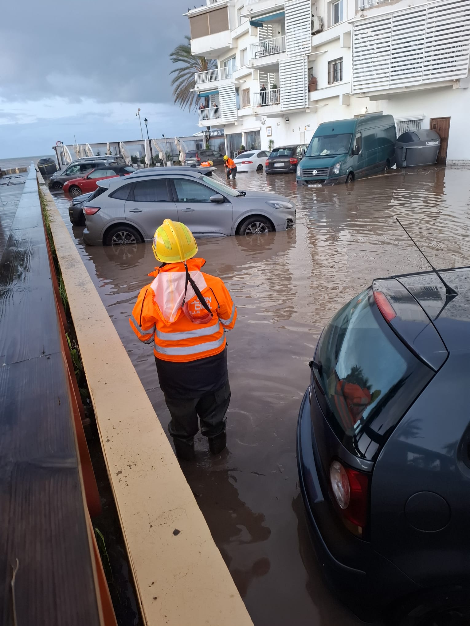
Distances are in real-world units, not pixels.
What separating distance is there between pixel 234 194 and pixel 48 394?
862cm

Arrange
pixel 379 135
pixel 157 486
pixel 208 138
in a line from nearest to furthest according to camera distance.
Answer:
pixel 157 486
pixel 379 135
pixel 208 138

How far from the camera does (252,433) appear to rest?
3.62 meters

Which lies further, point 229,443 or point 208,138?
point 208,138

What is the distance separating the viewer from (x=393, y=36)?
22797mm

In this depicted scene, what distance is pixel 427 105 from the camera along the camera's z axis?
2280 centimetres

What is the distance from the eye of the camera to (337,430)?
1983mm

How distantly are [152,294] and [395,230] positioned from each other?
323 inches

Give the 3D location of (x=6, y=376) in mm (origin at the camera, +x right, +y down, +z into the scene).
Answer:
(-954, 265, 1888)

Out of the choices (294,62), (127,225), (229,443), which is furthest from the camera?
(294,62)

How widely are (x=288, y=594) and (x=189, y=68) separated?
174ft

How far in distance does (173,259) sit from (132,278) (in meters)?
5.61

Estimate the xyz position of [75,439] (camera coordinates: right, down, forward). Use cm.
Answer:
(-51, 41, 145)

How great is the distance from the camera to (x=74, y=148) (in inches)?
1614

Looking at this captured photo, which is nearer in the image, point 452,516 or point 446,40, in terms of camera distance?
point 452,516

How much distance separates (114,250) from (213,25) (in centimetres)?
3867

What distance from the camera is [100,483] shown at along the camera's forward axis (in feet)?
10.1

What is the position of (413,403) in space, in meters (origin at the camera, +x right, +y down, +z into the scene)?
(0.67, 0.34, 1.70)

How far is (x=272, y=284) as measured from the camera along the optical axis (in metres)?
7.18

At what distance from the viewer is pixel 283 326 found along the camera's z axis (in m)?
5.56

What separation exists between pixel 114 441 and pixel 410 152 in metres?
21.2

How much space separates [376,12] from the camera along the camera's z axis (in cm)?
2320
